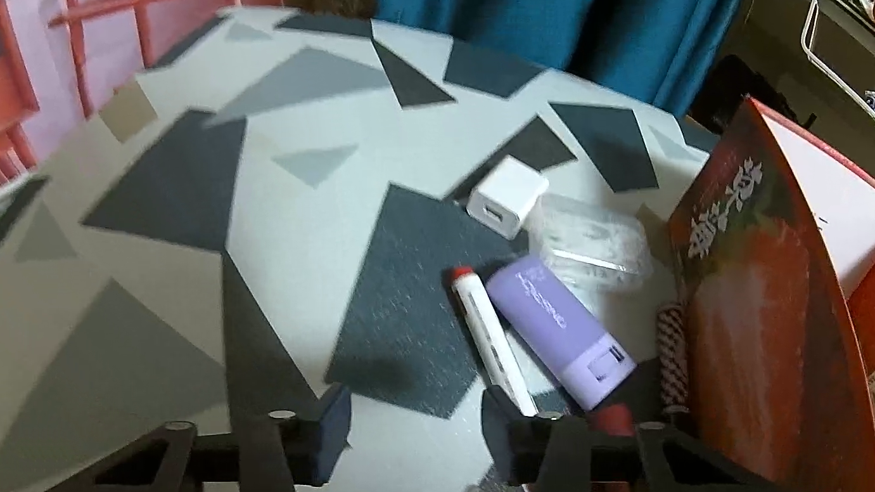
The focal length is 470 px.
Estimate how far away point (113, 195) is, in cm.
27.4
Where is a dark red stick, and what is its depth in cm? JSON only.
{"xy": [613, 416], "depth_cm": 21.8}
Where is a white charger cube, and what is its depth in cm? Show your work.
Pixel: (508, 204)
Edges: (481, 180), (530, 210)
Apparent size = sqrt((530 - 481)**2 + (210 - 180)**2) = 57 px
Real size ~ 3.7 cm
Distance from the camera = focal length * real size / apparent size = 470 * 3.7 / 57 = 30.5 cm
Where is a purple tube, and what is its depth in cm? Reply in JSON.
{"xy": [556, 321], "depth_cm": 24.2}
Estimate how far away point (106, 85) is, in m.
0.688
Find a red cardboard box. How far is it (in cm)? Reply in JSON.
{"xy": [759, 297], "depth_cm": 19.8}
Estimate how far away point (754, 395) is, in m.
0.179
